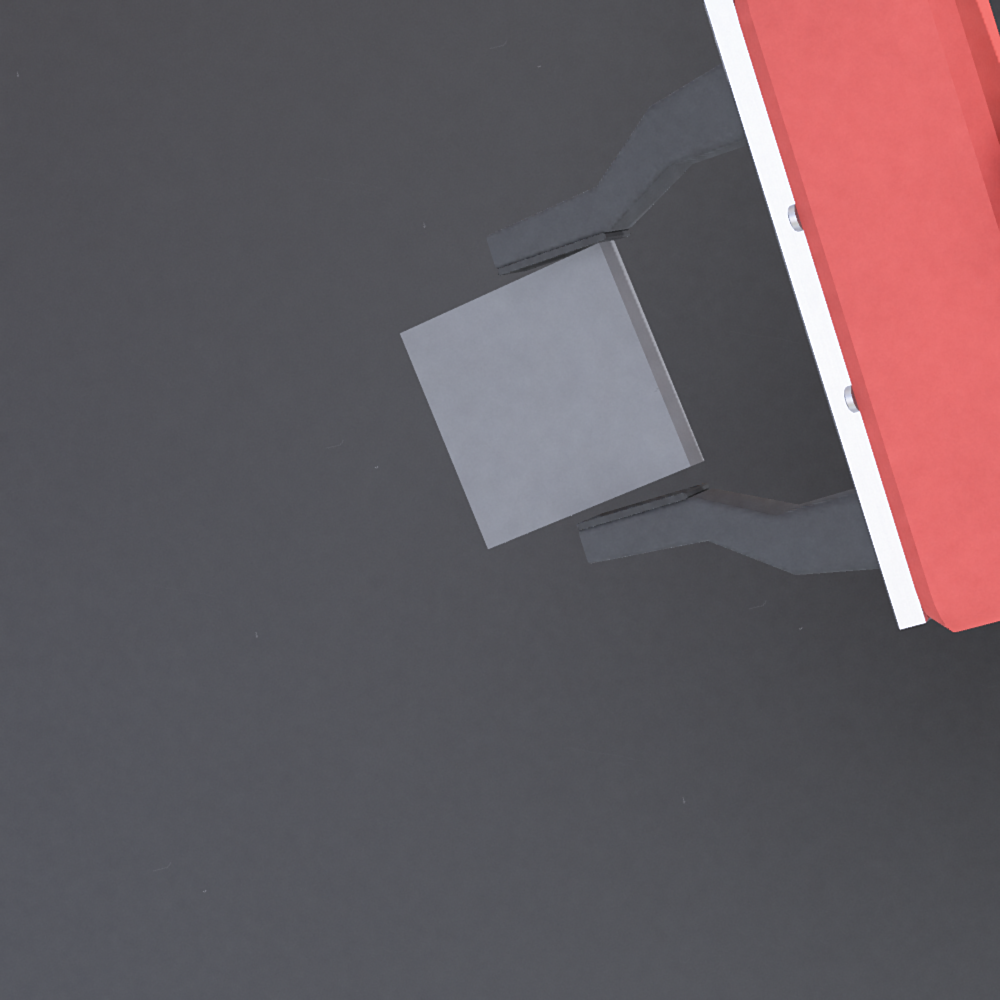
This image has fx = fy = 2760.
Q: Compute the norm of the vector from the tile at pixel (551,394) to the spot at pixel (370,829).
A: about 97.0 centimeters
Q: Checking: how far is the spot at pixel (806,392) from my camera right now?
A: about 151.5 centimeters
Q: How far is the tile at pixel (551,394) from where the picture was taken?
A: about 52.7 centimeters
